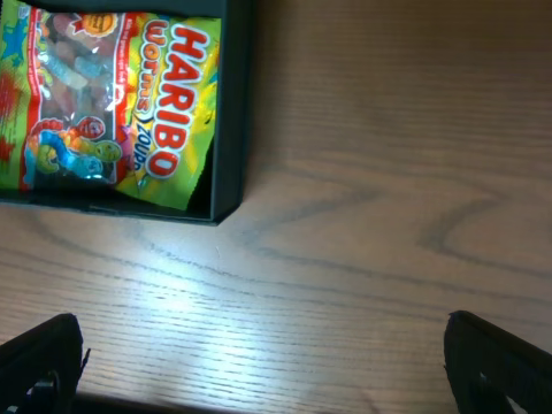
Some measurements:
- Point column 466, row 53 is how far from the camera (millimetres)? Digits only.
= 265
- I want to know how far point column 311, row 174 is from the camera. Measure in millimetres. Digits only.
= 284
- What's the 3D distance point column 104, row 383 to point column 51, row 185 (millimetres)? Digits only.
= 183
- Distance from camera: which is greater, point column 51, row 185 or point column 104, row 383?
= point column 104, row 383
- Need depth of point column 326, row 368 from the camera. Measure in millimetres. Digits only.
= 305
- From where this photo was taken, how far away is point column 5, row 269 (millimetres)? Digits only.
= 315
